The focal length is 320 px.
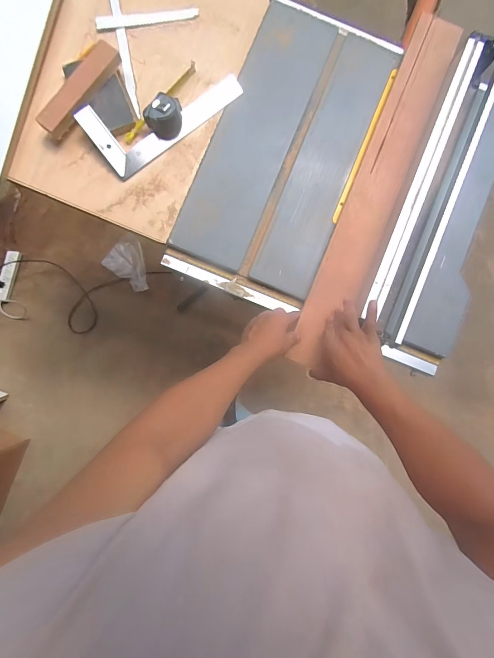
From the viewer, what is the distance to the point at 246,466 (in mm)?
300

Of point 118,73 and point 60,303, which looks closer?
point 118,73

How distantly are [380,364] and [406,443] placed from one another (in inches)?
5.06

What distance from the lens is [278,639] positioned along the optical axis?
0.157 metres

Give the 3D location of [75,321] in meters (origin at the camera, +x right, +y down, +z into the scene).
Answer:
(-0.768, -0.029, 1.445)

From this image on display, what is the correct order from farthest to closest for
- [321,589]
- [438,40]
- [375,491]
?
[438,40], [375,491], [321,589]

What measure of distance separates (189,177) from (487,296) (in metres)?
1.588

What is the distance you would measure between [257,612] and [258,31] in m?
0.916

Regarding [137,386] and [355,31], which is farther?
[137,386]

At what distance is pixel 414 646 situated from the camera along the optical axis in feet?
0.570

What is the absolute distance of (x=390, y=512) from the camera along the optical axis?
0.278 m

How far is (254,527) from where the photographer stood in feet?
0.721

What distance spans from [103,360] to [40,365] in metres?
0.255

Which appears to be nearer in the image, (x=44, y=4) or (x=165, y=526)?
(x=165, y=526)

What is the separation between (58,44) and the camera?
66.0 cm

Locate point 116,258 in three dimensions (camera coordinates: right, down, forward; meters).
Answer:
(-0.609, -0.326, 1.515)

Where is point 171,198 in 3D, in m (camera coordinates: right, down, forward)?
(-0.152, -0.262, 0.657)

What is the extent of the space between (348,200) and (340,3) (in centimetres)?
165.9

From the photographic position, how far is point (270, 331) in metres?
0.556

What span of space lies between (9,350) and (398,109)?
1.600 metres

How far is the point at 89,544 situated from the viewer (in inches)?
7.00

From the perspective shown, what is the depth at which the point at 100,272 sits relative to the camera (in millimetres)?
1502

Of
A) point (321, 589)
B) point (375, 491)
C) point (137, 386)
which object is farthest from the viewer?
point (137, 386)
